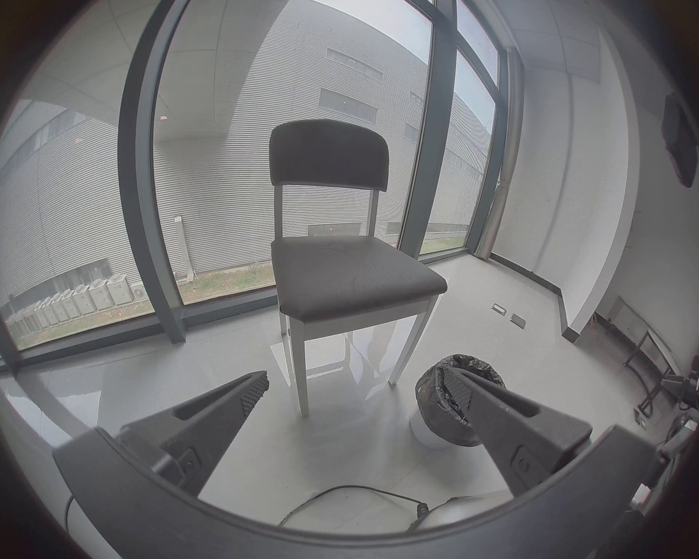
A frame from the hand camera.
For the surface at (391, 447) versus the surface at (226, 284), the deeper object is the surface at (226, 284).
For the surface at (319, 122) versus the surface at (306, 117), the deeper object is the surface at (306, 117).
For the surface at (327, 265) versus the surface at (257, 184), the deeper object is the surface at (257, 184).
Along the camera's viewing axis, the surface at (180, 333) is 595 mm out.
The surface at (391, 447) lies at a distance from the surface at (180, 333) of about 874 mm.
